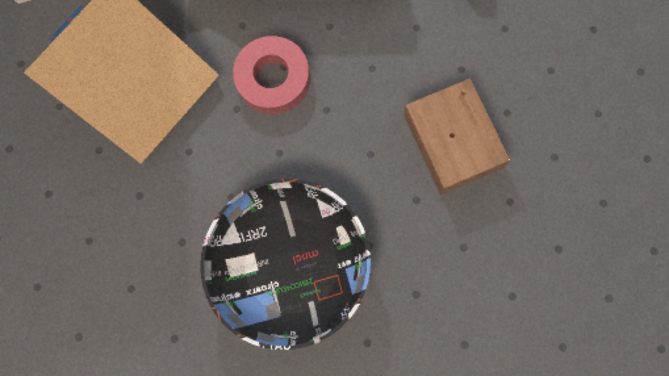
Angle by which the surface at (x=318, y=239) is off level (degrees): 0
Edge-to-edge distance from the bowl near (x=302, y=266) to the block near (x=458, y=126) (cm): 7.6
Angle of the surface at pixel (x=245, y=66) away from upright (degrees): 90
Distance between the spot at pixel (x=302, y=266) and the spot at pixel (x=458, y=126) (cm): 17.9
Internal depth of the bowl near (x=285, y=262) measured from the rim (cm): 3.8
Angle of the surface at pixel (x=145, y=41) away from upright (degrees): 56
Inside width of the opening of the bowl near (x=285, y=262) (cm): 13.1
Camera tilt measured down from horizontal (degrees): 78
